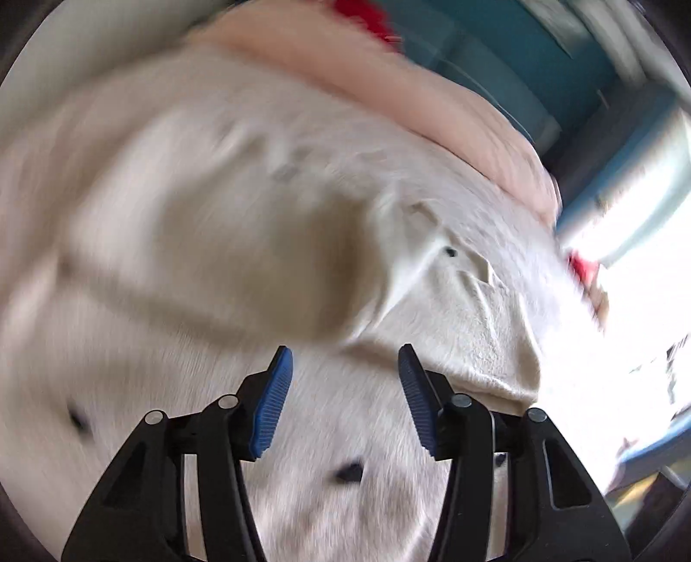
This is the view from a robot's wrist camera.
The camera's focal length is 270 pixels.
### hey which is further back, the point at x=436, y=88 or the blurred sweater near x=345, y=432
point at x=436, y=88

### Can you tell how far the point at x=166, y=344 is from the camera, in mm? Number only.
123

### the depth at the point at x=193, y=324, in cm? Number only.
13.8

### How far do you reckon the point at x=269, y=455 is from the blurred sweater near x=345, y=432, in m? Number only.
0.051

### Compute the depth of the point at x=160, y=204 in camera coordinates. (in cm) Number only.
16.2

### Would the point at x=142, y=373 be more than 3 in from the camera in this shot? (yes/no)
Yes.

